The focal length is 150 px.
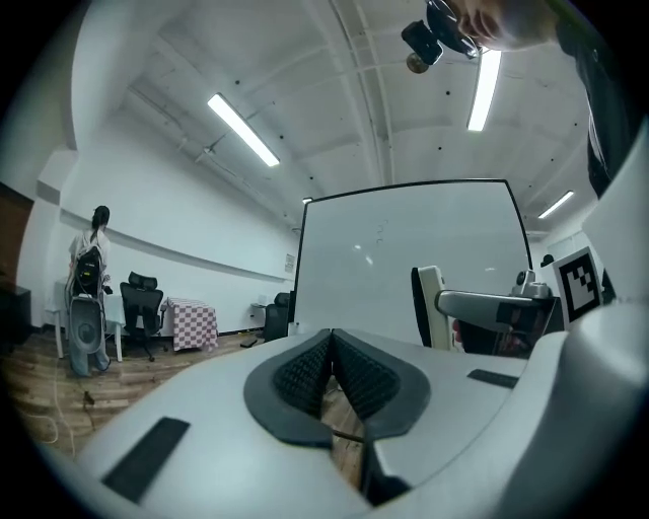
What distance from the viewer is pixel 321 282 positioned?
80.3 cm

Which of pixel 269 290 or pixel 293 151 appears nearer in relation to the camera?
pixel 293 151

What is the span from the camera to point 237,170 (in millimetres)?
2417

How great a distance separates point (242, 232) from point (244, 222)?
0.749ft

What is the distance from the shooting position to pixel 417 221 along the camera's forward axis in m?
0.678

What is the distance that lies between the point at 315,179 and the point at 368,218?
2697 mm

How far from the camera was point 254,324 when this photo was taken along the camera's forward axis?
3.553 m

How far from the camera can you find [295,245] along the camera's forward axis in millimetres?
5010

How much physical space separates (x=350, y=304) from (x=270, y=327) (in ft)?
4.855

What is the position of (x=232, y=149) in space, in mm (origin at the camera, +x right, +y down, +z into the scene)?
(-1546, -1797, 1986)

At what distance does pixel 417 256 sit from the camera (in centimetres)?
64.2

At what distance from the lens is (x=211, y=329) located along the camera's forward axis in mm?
2038

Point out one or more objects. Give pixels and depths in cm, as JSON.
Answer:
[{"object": "whiteboard", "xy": [407, 275], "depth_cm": 64.1}]

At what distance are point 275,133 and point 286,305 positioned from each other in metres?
2.551

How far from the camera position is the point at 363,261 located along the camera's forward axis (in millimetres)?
741

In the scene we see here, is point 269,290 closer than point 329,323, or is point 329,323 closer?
point 329,323

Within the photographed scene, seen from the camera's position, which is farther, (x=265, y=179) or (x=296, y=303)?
(x=265, y=179)

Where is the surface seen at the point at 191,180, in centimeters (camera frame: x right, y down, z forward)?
(-220.8, -126.1, 186.0)
